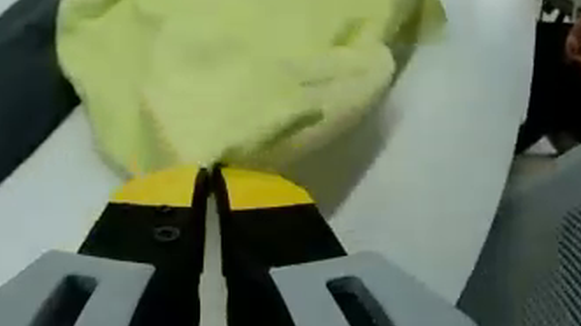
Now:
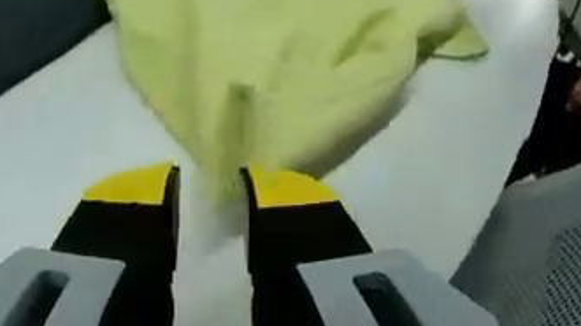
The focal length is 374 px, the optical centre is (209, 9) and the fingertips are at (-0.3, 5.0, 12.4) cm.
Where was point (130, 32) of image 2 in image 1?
[99, 112]
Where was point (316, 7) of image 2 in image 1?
[282, 46]
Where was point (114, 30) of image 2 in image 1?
[85, 112]
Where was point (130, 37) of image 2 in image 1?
[100, 117]
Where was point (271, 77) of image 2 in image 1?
[243, 131]
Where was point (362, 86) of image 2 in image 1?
[341, 112]
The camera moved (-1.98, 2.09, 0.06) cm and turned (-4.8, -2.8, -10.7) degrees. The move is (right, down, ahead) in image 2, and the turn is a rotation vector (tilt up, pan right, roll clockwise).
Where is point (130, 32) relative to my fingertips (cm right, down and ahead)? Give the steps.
In image 1: (99, 112)
Lens distortion: too large to triangulate
Depth by eye ~ 25.0 cm
Right of the camera = (x - centre x) * depth / focal length = (130 - 209) * 25.0 / 374 = -5.3 cm
Down from the camera = (y - centre y) * depth / focal length = (32 - 9) * 25.0 / 374 = 1.5 cm
From the fingertips = (right, down, depth) - fingertips = (-5.3, 1.5, 25.0) - (-0.3, 5.0, 12.4) = (-5.0, -3.5, 12.6) cm
Between the fingers? no
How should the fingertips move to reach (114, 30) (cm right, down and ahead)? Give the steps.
In image 1: (85, 112)
Lens distortion: too large to triangulate
Depth by eye ~ 25.8 cm
Right of the camera ~ -6.7 cm
Down from the camera ~ 1.5 cm
From the fingertips = (right, down, depth) - fingertips = (-6.7, 1.5, 25.8) - (-0.3, 5.0, 12.4) = (-6.4, -3.5, 13.4) cm
Between the fingers? no
